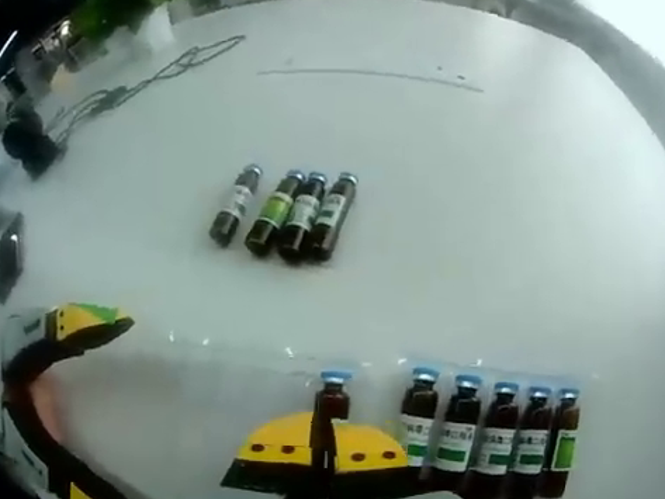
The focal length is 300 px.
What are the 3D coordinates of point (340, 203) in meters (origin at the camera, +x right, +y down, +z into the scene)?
(0.006, -0.031, 0.196)

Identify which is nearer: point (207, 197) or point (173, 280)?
point (173, 280)

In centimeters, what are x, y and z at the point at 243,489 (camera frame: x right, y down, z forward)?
(-2.1, 5.5, 5.0)

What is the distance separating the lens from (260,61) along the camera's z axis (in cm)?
37.6

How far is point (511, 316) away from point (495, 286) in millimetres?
23

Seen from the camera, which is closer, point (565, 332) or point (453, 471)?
point (453, 471)

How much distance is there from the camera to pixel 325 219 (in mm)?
190

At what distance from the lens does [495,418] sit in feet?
0.385

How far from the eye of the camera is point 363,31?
0.416 meters

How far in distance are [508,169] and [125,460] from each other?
0.381 meters

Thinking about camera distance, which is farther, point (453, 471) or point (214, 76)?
point (214, 76)

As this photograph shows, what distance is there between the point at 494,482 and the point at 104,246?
1.133 feet

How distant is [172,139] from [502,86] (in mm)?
419

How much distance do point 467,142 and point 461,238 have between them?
0.367 feet

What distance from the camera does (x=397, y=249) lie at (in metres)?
0.193

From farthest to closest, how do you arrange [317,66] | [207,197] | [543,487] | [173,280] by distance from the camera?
[317,66] > [207,197] > [173,280] > [543,487]

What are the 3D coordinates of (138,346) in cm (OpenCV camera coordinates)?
(-13.9, 6.6, 17.1)

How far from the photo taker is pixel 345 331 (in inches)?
6.61

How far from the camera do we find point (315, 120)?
0.273m

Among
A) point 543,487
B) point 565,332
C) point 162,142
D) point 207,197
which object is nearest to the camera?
point 543,487

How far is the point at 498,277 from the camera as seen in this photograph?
0.176 m

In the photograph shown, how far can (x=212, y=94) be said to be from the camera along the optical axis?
33.6 centimetres

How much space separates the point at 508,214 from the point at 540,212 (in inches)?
1.37
